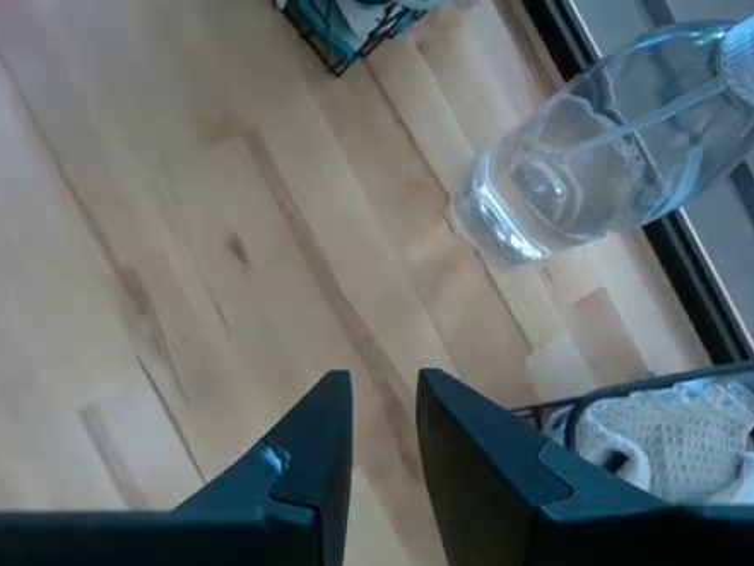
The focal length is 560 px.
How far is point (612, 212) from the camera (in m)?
0.272
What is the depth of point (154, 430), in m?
0.330
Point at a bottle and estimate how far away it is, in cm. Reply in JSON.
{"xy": [657, 120], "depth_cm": 23.4}
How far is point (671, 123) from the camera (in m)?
0.229
